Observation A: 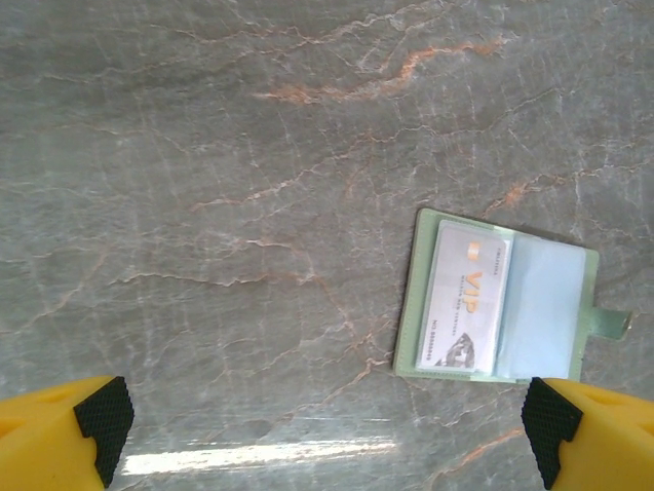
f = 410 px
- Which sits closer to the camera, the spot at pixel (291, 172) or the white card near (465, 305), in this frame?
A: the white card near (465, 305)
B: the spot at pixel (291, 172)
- B
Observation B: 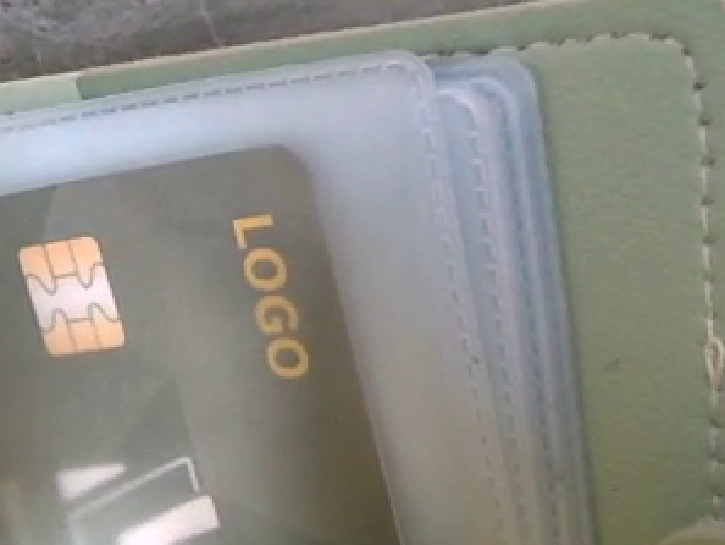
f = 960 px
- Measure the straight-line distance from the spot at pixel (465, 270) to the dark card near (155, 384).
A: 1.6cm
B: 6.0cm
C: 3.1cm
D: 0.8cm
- C
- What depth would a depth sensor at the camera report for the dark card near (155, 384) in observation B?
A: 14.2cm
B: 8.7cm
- B
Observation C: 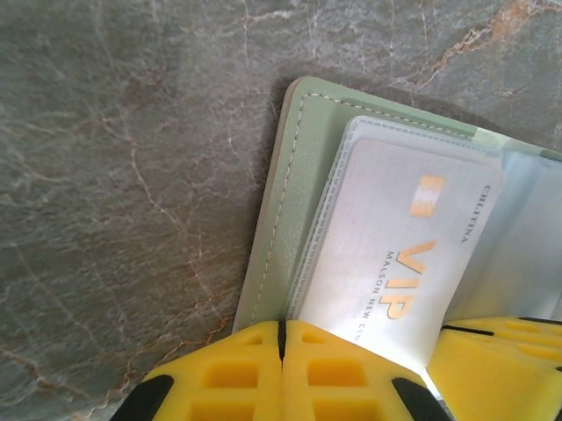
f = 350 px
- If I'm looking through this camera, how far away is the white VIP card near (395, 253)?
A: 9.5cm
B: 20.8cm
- A
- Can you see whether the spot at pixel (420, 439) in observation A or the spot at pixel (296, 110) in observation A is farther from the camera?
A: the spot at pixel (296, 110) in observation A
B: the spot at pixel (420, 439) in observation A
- B
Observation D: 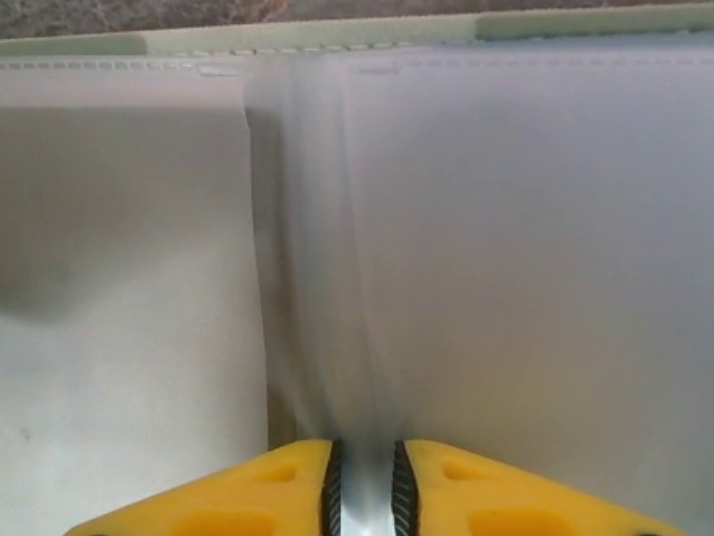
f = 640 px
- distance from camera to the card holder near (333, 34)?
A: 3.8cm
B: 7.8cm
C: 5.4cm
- B
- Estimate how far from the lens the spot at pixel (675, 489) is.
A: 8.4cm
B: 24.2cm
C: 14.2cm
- A
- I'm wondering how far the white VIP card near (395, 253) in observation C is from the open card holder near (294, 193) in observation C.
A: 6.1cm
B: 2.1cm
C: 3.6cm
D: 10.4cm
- C
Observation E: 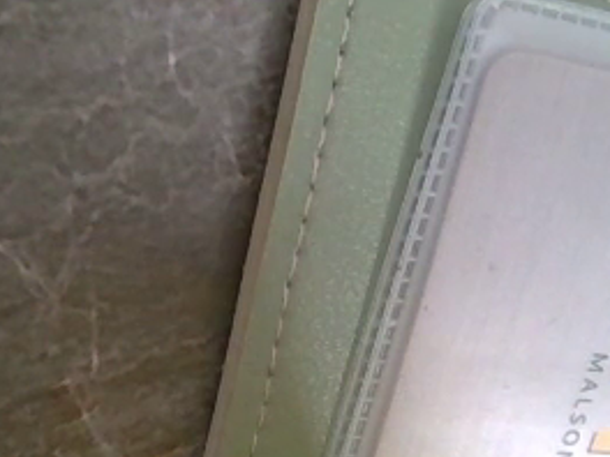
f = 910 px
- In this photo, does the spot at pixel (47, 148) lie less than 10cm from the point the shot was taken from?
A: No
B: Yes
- B
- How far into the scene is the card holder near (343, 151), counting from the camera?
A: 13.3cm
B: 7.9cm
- B
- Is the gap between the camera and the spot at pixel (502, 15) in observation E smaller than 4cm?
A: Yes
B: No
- B
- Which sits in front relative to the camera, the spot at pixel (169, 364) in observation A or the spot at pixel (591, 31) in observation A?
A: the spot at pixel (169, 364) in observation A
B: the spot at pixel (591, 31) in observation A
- A
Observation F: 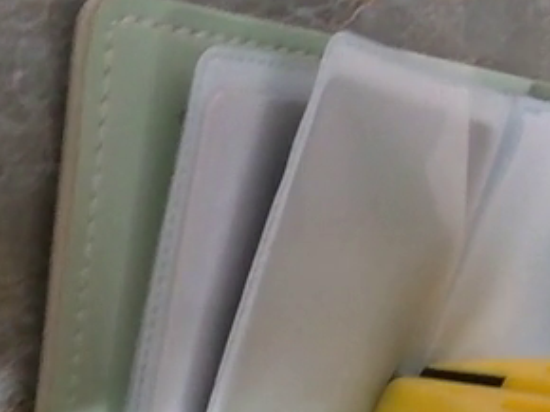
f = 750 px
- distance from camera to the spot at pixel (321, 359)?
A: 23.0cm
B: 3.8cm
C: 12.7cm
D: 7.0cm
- C
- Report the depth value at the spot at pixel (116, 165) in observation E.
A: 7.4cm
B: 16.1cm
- A
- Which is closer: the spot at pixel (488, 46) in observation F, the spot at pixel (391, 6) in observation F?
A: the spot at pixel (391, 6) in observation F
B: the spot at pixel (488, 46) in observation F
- A
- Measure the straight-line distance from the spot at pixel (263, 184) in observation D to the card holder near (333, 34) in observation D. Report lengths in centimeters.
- 2.1cm
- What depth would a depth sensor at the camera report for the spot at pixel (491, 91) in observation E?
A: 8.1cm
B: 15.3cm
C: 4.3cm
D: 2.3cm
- A
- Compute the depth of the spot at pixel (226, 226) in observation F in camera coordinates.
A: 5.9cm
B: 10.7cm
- B
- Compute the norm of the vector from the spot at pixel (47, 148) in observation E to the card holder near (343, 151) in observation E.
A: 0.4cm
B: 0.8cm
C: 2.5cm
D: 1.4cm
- C
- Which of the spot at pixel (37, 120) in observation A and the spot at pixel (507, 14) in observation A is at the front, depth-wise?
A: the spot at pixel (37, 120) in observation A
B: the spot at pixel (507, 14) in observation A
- A
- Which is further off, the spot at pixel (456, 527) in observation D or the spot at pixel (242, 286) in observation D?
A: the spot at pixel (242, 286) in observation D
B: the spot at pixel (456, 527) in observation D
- A
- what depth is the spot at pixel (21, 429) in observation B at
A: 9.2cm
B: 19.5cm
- A
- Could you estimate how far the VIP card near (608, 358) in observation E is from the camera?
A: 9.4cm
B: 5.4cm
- A
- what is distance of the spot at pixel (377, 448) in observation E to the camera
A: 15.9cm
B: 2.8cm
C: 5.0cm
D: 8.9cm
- D
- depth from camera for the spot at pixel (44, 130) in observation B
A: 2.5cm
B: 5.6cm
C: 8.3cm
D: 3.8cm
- C
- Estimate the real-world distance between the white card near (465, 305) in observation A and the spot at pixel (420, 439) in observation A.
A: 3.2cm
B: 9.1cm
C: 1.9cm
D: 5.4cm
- B
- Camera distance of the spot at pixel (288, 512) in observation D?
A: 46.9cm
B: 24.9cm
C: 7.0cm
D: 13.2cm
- C
